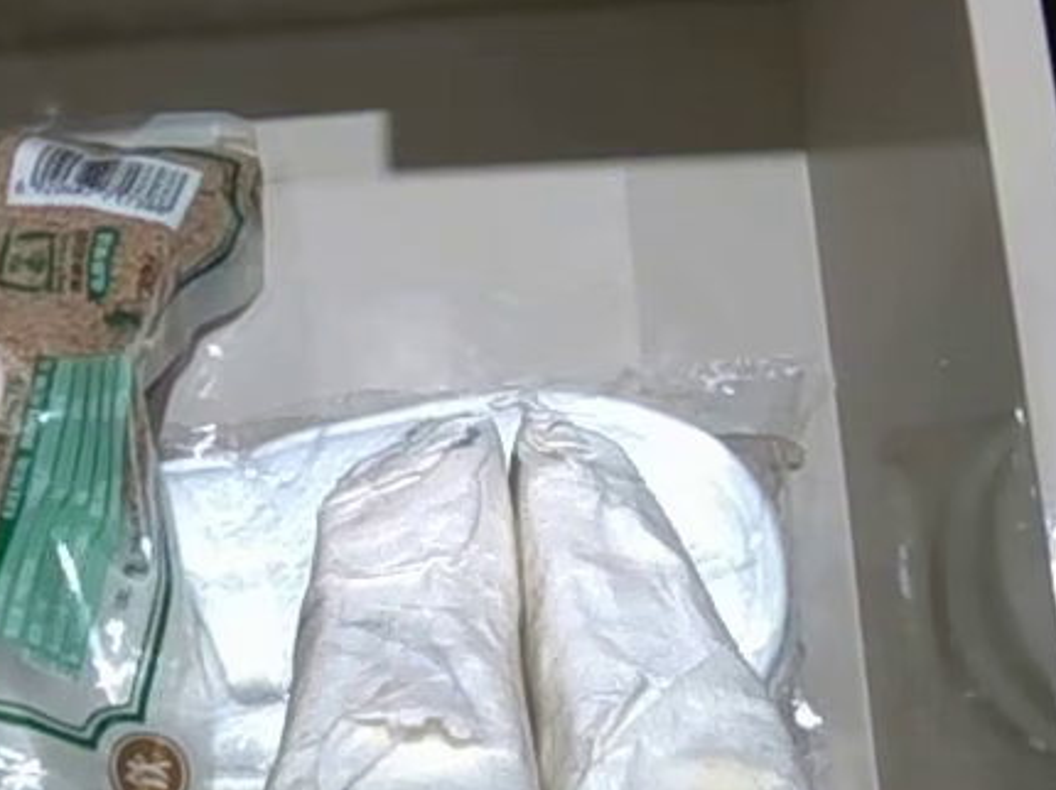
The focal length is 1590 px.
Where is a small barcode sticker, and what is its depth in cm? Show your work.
Pixel: (72, 175)
Endpoints: (10, 169), (195, 196)
Apparent span = sqrt((195 - 10)^2 + (196 - 169)^2) = 187 px
True span ≈ 5.6 cm
Depth = focal length * true span / apparent span = 1590 * 5.6 / 187 = 47.6 cm
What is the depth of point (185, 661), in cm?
43.4
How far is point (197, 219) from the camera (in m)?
0.475
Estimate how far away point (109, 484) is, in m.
0.438
